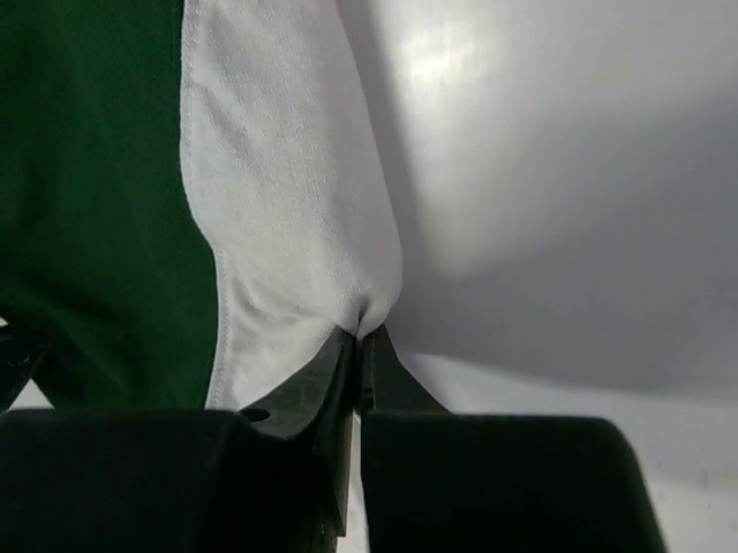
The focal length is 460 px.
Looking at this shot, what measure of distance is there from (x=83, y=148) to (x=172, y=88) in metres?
0.056

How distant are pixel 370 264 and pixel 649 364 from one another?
7.7 cm

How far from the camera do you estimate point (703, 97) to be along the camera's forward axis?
0.084 metres

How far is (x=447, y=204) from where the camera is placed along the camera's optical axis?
0.380 ft

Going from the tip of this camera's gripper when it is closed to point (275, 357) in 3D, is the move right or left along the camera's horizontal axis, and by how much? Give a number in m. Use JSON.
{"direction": "left", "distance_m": 0.030}

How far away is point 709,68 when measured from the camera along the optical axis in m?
0.082

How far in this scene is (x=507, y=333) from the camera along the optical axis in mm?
127

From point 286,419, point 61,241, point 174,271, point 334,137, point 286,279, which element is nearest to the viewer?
point 286,419

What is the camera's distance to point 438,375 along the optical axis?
0.144 metres

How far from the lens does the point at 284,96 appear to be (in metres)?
0.115

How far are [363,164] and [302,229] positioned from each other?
0.084 ft

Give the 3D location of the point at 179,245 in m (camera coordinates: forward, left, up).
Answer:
(0.157, 0.069, 0.010)

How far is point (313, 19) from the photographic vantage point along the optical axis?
0.346ft

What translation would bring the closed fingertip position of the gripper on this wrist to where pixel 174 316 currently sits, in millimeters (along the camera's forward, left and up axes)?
(27, 74, 2)

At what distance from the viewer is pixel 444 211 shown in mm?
117

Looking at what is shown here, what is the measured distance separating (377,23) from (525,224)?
0.190 feet

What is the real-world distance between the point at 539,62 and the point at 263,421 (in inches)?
3.42

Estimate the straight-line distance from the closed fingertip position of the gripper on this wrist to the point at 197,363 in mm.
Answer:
76

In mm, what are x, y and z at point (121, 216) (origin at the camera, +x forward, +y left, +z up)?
(166, 95, 21)

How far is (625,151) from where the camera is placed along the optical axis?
94 millimetres

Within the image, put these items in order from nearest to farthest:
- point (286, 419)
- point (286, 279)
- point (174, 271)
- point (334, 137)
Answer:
point (286, 419)
point (334, 137)
point (286, 279)
point (174, 271)

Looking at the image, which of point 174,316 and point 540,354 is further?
point 174,316

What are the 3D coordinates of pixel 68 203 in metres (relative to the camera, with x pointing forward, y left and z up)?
(0.176, 0.122, 0.028)

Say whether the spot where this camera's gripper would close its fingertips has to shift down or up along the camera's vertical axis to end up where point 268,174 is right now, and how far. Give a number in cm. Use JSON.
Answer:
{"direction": "up", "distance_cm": 4.6}

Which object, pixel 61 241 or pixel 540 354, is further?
pixel 61 241

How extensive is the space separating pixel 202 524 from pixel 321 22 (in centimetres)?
10.7

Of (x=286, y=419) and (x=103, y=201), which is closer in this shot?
(x=286, y=419)
